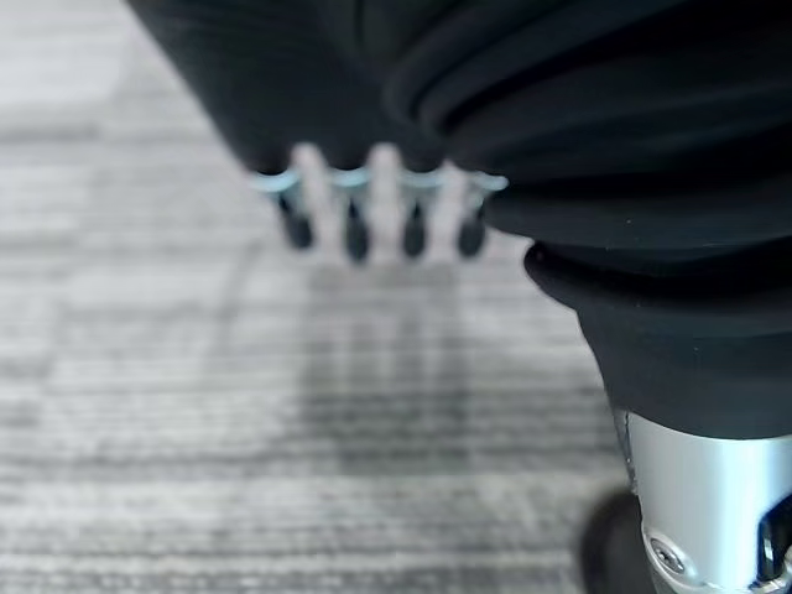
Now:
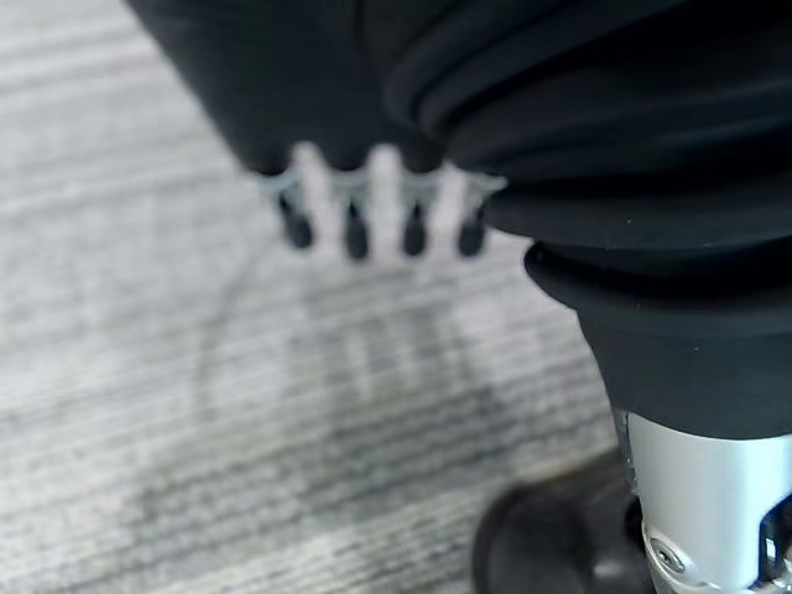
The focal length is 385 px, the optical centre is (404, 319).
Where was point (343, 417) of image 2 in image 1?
[476, 378]
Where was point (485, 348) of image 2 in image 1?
hidden
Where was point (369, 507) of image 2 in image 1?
[488, 463]
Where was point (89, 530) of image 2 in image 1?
[250, 416]
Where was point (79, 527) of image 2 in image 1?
[242, 412]
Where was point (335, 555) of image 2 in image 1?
[453, 494]
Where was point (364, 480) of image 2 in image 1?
[487, 438]
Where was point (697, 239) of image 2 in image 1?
on the gripper
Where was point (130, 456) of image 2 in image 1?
[290, 363]
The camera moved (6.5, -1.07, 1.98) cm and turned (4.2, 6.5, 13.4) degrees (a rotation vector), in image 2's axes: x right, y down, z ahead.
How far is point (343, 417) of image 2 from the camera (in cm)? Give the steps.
In image 1: (476, 378)
Lens distortion: small
With the camera's turn undone = (476, 378) rotated by (-4.2, -6.5, -13.4) degrees = (447, 393)
Disparity in x = 447 - 343 = 104 px
Pixels from centre = 447 - 404 = 43 px
Depth = (focal length * move right - pixels from centre * move ahead) / disparity = (385 * 6.5 - 43 * 1.98) / 104 = (2502.5 - 85.14) / 104 = 2417.36 / 104 = 23.2 cm
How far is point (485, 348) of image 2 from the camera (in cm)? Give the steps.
In image 1: hidden, so can't triangulate
Depth by eye ≈ 24.4 cm
